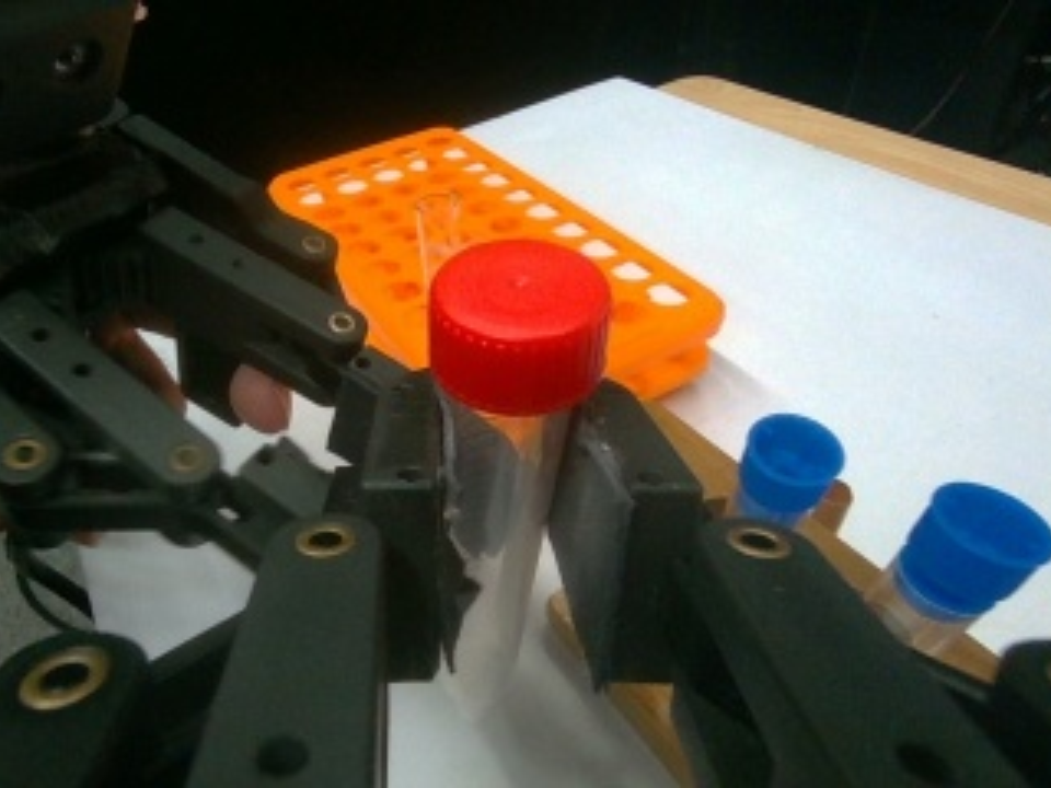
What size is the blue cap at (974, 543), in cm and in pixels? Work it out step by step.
Actual span ~ 2.1 cm
Opposite edges: (922, 596), (1019, 499)
Span in the image = sqrt((1019 - 922)**2 + (596 - 499)**2) = 137 px
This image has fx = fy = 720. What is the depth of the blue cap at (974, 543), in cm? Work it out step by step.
Depth = focal length * actual span / span in the image = 720 * 2.1 / 137 = 11.0 cm
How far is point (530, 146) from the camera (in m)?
0.531
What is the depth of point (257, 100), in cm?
103.3
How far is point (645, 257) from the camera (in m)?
0.313
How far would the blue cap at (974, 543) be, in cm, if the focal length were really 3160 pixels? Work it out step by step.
Depth = focal length * actual span / span in the image = 3160 * 2.1 / 137 = 48.4 cm
